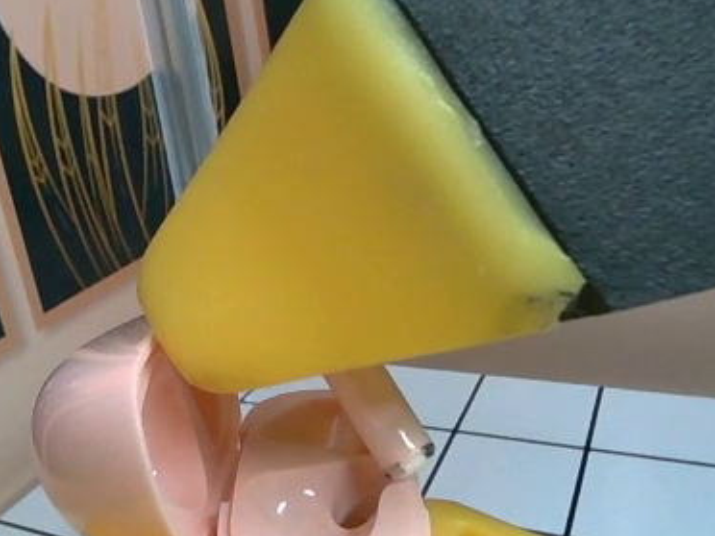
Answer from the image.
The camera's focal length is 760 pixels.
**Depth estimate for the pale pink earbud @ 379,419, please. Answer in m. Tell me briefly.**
The depth is 0.08 m.

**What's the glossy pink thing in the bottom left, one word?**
Case

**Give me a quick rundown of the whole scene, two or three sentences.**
A big yellow gripper finger on a dark textured mount fills the upper part of the view. Below it is a glossy pink open case with a pale pink stem angled over it, on a white surface with a dark grid. A framed picture with gold stalks on a dark background is at the upper left.

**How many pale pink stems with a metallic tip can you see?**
Just one

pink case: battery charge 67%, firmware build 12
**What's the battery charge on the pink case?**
67%

